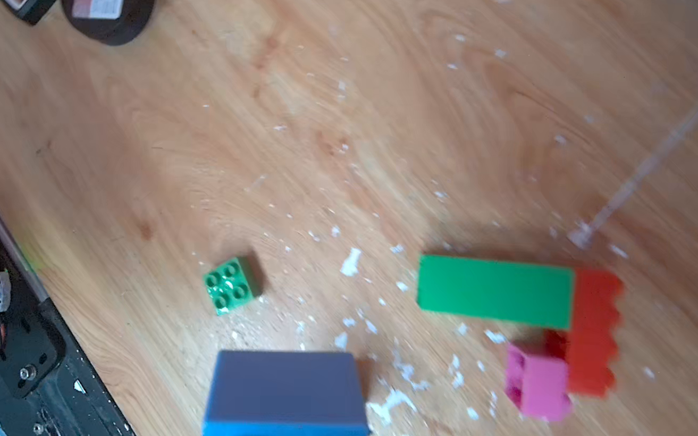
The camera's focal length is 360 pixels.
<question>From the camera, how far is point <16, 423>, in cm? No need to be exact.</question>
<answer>~28 cm</answer>
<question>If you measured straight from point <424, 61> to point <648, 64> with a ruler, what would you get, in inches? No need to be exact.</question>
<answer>~5 in</answer>
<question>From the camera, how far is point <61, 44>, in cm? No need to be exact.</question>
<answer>~30 cm</answer>
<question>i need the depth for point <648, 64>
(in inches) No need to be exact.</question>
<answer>~10 in</answer>
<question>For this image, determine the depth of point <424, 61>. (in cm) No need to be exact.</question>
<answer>~27 cm</answer>
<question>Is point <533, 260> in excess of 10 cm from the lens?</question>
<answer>yes</answer>
